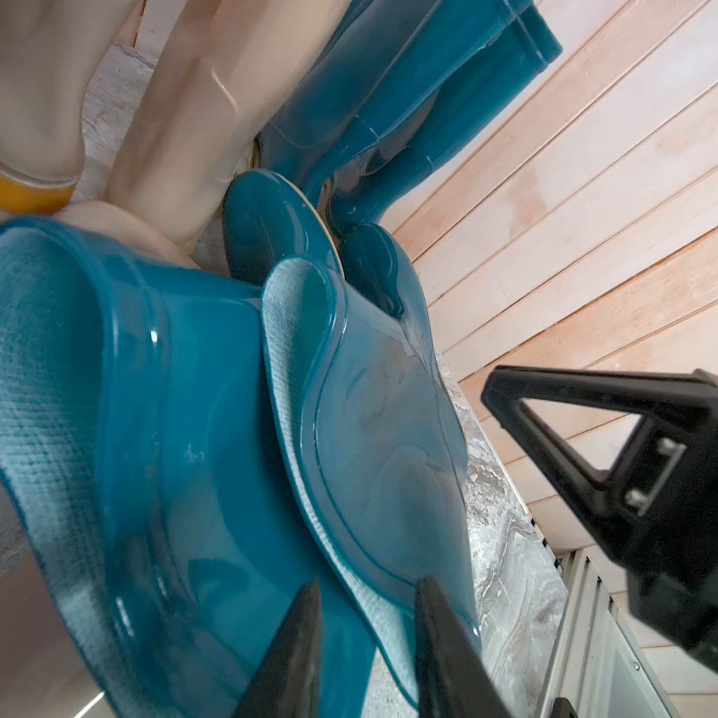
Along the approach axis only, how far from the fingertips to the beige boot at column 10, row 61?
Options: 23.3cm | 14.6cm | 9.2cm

14.6cm

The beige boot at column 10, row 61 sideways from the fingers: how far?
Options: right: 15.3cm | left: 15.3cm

left: 15.3cm

